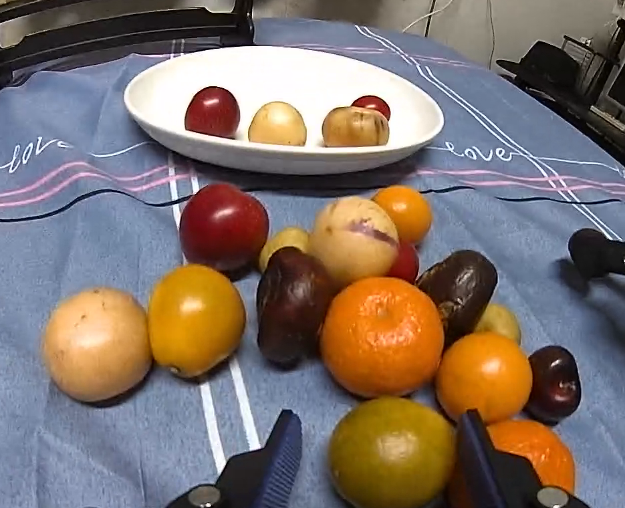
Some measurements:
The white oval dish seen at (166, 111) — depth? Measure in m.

Around 0.309 m.

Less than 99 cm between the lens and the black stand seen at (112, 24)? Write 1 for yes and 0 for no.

1

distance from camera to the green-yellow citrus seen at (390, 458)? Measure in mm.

Looks like 101 mm.

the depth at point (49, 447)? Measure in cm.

It's roughly 10.8 cm from the lens.

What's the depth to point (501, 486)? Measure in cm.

6.8 cm, roughly.

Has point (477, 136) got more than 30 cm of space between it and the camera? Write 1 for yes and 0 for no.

1

